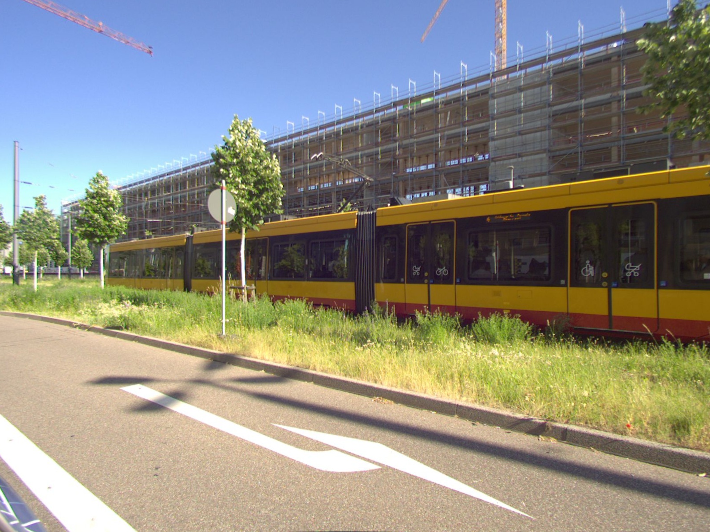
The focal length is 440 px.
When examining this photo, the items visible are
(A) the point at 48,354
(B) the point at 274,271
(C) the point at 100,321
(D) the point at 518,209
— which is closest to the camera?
(A) the point at 48,354

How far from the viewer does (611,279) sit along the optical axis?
337 inches

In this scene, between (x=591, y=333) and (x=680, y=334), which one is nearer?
(x=680, y=334)

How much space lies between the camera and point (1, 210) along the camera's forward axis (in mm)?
31464

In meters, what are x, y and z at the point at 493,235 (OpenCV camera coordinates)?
(3.44, -0.75, 11.08)

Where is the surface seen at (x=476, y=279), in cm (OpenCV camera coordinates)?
(292, 30, 1070)

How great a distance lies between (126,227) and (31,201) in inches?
420

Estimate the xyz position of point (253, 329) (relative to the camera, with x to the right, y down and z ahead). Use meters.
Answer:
(-2.12, 1.29, 9.18)

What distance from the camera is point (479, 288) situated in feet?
34.3

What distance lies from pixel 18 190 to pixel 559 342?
33.0 m

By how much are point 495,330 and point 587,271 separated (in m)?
2.16

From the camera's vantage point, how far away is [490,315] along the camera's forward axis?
33.6 ft

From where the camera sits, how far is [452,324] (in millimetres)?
9906

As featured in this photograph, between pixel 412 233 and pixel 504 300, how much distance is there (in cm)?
302

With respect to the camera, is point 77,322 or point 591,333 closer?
point 591,333

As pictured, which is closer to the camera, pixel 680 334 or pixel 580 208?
pixel 680 334

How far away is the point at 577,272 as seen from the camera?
9.11m

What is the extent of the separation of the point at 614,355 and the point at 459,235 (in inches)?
165

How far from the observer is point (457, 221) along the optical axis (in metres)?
10.9

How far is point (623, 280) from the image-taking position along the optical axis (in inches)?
333

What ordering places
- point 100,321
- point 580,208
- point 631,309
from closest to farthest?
point 631,309
point 580,208
point 100,321

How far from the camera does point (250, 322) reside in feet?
26.7

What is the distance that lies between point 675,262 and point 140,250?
2403 cm
